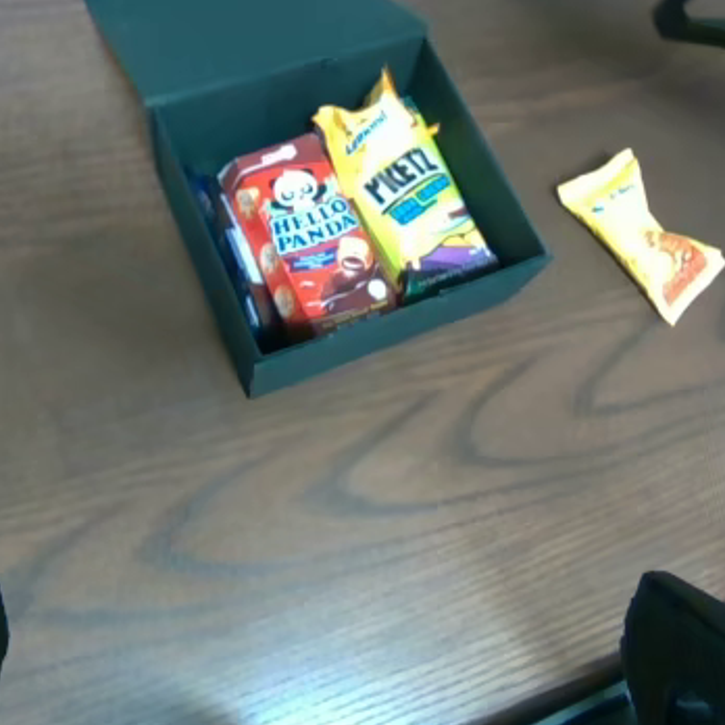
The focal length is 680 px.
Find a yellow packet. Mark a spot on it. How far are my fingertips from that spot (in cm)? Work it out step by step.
Where the fingertips would meet: pixel (302, 604), depth ≈ 9.5 cm
Yellow packet: pixel (671, 263), depth ≈ 49.6 cm
Ahead = object depth − fingertip depth = 49.6 − 9.5 = 40.1 cm
Right of the fingertips ≈ 26.8 cm
Down from the fingertips ≈ -10.8 cm
Distance = √(ahead² + right² + down²) = √(40.1² + 26.8² + (-10.8)²) = 49.4 cm
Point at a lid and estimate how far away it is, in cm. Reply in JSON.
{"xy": [194, 40], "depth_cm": 45.1}
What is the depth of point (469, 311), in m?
0.46
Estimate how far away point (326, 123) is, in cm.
46.2
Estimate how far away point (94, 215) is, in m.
0.47
